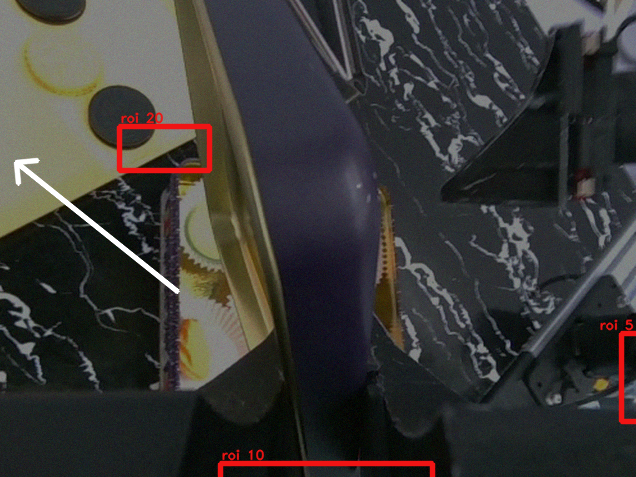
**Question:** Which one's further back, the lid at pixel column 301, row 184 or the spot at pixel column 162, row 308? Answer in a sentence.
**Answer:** The spot at pixel column 162, row 308 is the farther one.

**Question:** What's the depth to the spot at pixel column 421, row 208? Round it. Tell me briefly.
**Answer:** Close to 49 centimeters.

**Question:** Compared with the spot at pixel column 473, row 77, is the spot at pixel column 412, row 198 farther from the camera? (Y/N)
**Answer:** N.

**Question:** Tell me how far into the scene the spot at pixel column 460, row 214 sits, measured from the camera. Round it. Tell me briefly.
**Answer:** 51 centimeters, roughly.

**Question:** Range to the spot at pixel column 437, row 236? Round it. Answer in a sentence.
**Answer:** The camera is 49 centimeters from the spot at pixel column 437, row 236.

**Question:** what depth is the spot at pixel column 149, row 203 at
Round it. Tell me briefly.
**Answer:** About 37 centimeters from the camera.

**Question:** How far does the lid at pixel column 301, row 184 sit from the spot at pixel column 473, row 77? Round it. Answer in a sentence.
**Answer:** It comes to 56 centimeters.

